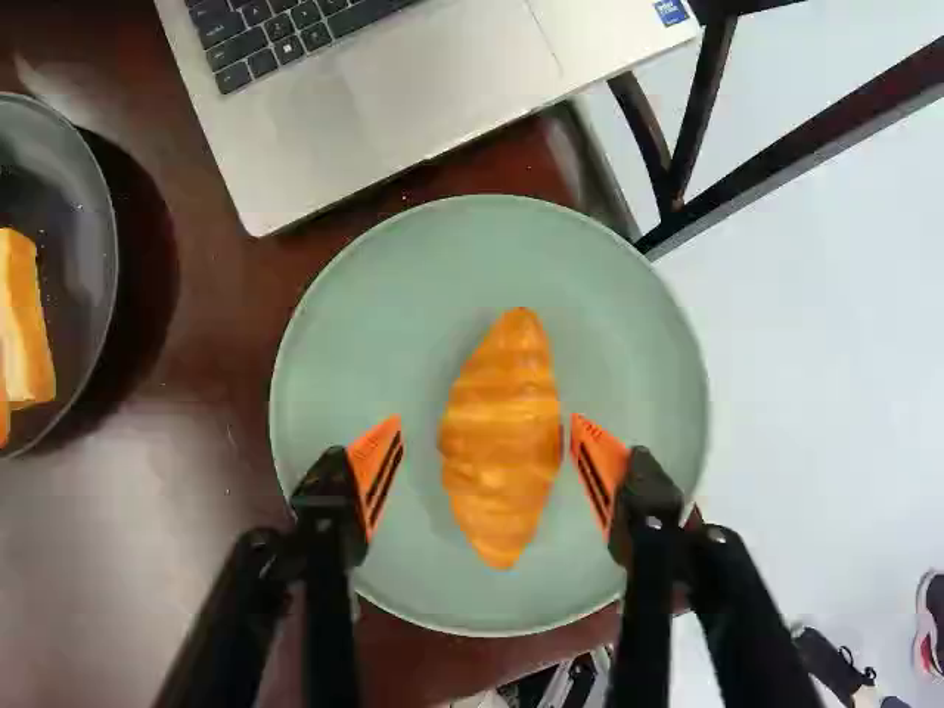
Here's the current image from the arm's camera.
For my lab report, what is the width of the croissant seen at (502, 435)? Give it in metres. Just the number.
0.064
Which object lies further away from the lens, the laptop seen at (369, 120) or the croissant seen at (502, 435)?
laptop
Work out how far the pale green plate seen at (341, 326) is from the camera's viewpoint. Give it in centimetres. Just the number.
20.8
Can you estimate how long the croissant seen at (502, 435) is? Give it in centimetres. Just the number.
13.7
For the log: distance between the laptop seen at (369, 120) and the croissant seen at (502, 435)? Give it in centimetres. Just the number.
20.3
